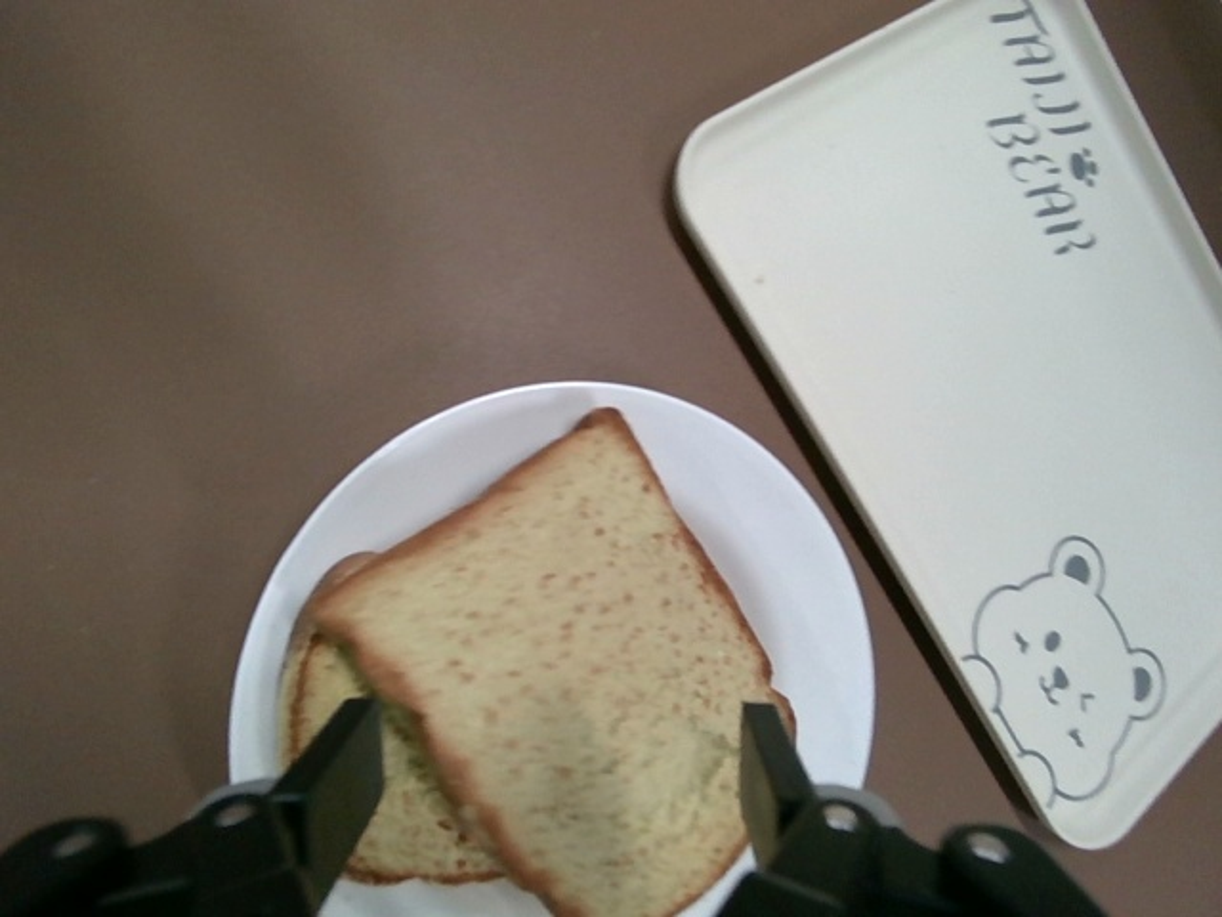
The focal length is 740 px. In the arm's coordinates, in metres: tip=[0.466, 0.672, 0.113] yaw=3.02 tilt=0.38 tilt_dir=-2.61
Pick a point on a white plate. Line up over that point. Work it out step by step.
White plate: at (749, 511)
Spot straight below the gripper: (519, 685)
Offset right in the image ≈ 0.096 m
Offset up in the image ≈ 0.053 m
Image right, in the arm's axes = (cos(yaw), sin(yaw)) = (cos(3.02), sin(3.02)) = (-0.993, 0.121)
Image up, in the arm's axes = (-sin(yaw), cos(yaw)) = (-0.121, -0.993)
Move = offset right × image right + offset up × image up = 0.096 × (-0.993, 0.121) + 0.053 × (-0.121, -0.993) = (-0.102, -0.041) m
New position = tip + move = (0.466, 0.672) + (-0.102, -0.041) = (0.364, 0.631) m
Distance to move = √((-0.102)² + (-0.041)²) = 0.110 m
Already lined up (within 0.02 m)? 0.110 ≥ 0.02, so no
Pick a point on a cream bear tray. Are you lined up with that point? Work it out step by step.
Cream bear tray: at (944, 224)
Spot straight below the gripper: (519, 685)
Offset right in the image ≈ 0.219 m
Offset up in the image ≈ 0.193 m
Image right, in the arm's axes = (cos(yaw), sin(yaw)) = (cos(3.02), sin(3.02)) = (-0.993, 0.121)
Image up, in the arm's axes = (-sin(yaw), cos(yaw)) = (-0.121, -0.993)
Move = offset right × image right + offset up × image up = 0.219 × (-0.993, 0.121) + 0.193 × (-0.121, -0.993) = (-0.241, -0.165) m
New position = tip + move = (0.466, 0.672) + (-0.241, -0.165) = (0.225, 0.507) m
Distance to move = √((-0.241)² + (-0.165)²) = 0.292 m
Lined up (within 0.02 m)? 0.292 ≥ 0.02, so no
